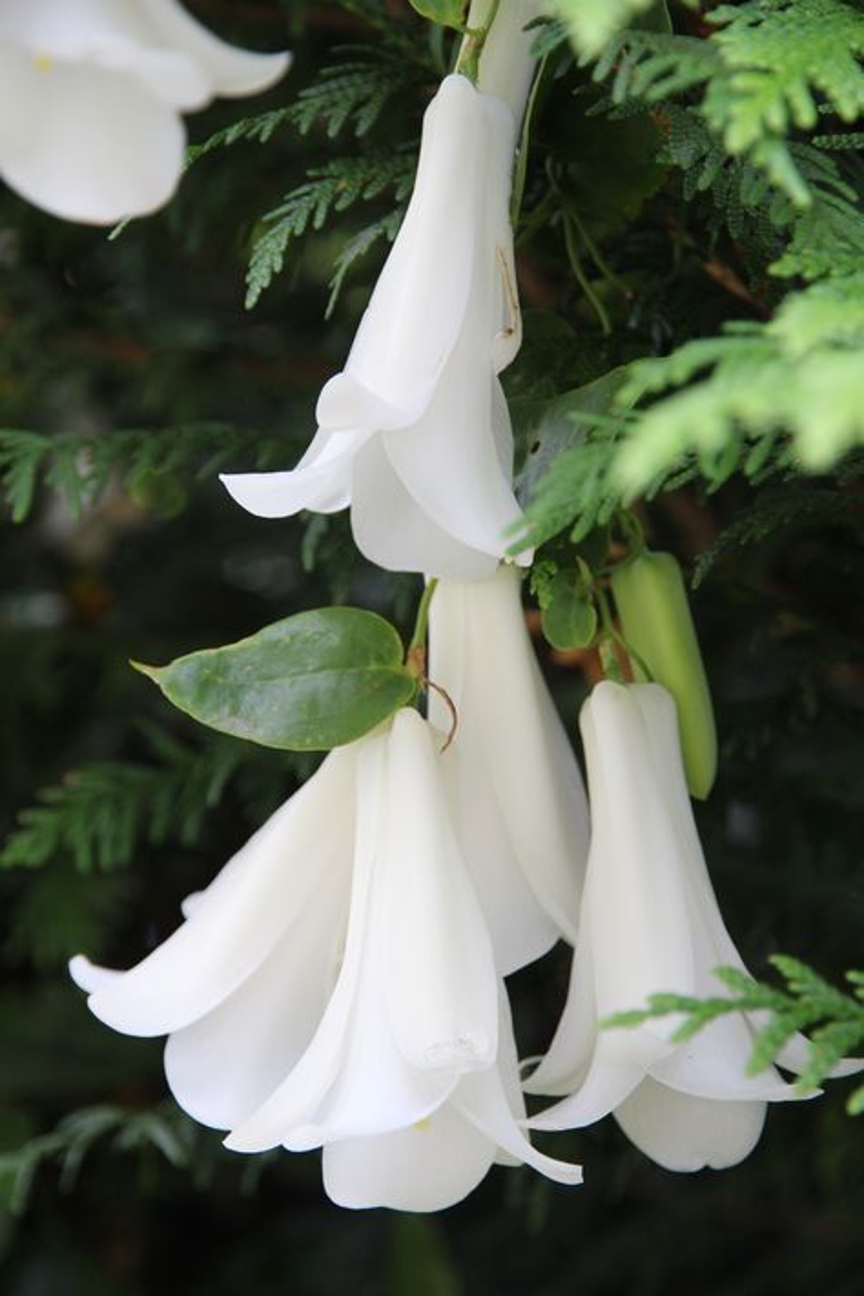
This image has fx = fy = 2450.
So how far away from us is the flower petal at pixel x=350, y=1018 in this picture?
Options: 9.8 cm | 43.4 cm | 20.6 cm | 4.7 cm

43.4 cm

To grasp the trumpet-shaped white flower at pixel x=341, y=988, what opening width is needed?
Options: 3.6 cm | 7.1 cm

7.1 cm

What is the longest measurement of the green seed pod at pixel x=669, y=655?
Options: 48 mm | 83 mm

48 mm

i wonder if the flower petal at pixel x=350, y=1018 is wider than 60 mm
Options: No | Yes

No

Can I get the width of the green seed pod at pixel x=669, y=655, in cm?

1.3 cm

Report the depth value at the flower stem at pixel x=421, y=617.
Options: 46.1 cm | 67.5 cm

46.1 cm

